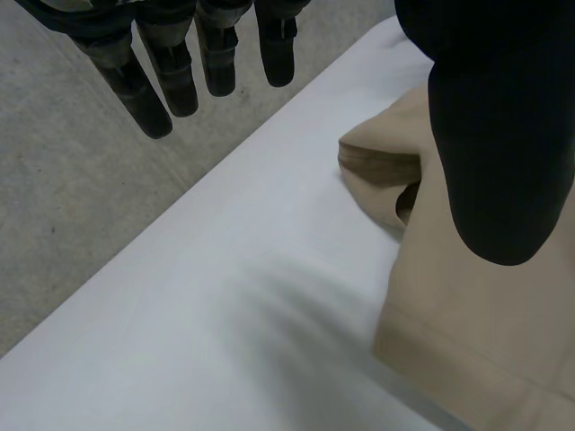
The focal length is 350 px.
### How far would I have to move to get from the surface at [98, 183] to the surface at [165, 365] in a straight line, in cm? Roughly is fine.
35cm

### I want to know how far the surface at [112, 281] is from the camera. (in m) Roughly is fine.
0.57m

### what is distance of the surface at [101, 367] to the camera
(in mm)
437mm

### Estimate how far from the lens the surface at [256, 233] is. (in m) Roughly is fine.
0.47m

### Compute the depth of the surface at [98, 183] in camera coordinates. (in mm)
592mm

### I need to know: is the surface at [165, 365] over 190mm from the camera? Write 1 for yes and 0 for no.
1

